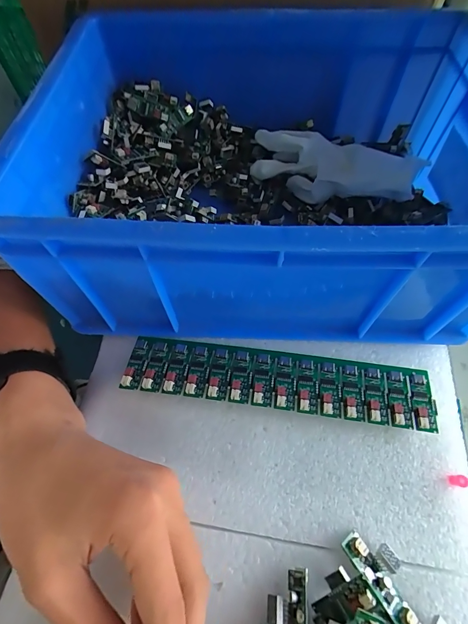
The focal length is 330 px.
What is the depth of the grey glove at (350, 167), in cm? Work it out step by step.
Opposite edges: (254, 134), (417, 175)
Real size ≈ 16.1 cm
Size in the image = √((417 - 254)² + (175 - 134)²) = 168 px
Distance from the camera = focal length × real size / size in the image = 330 × 16.1 / 168 = 31.6 cm
